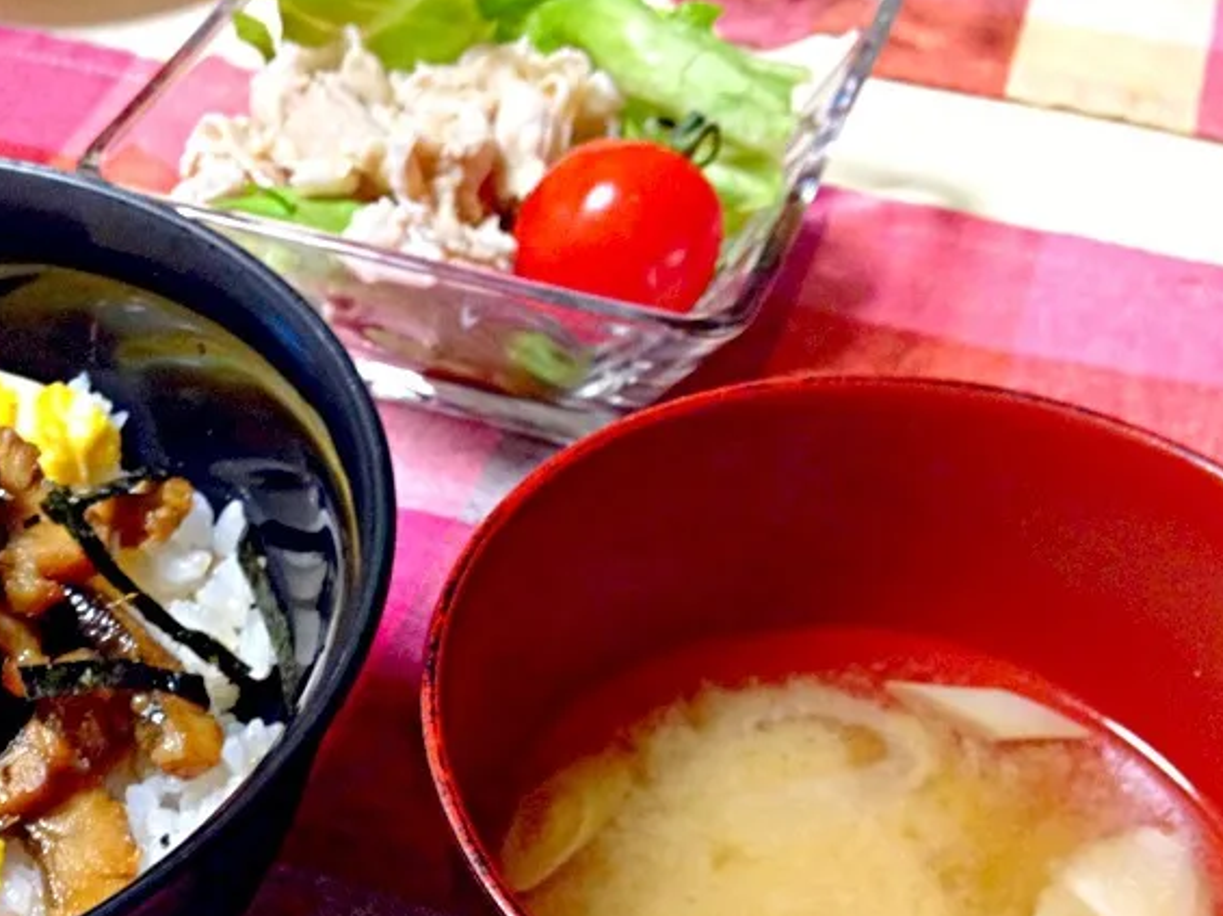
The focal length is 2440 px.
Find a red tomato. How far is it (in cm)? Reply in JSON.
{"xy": [622, 226], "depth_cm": 36.7}
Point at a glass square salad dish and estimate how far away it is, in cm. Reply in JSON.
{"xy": [492, 304], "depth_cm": 35.2}
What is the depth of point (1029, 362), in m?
0.382
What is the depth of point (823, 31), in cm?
43.1
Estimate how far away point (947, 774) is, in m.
0.298
